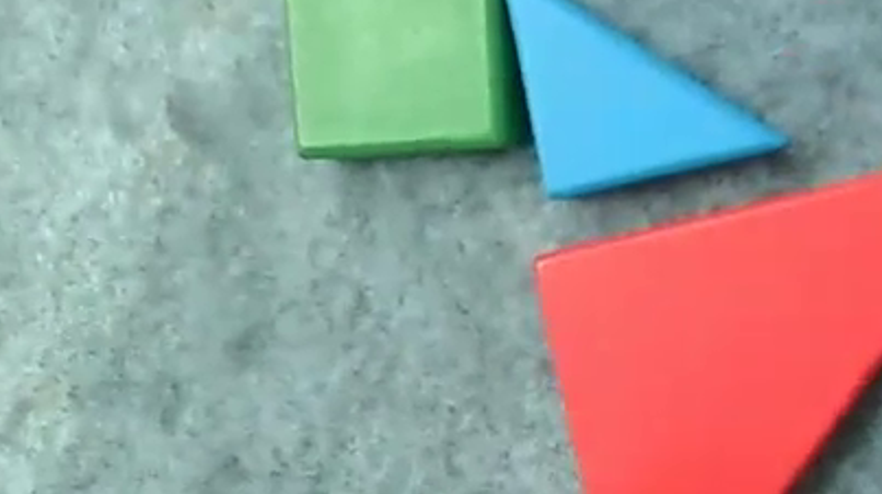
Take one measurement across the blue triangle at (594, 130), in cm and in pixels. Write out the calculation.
True size ~ 2.4 cm
Edge pixels: (553, 196), (647, 49)
Apparent size = sqrt((647 - 553)**2 + (196 - 49)**2) = 174 px
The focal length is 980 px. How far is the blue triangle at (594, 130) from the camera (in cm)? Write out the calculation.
Depth = focal length * true size / apparent size = 980 * 2.4 / 174 = 13.5 cm
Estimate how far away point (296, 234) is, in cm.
17.2
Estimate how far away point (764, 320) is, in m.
0.13
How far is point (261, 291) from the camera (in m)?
0.18
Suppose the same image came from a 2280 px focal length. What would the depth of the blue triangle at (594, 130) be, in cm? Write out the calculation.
Depth = focal length * true size / apparent size = 2280 * 2.4 / 174 = 31.4 cm
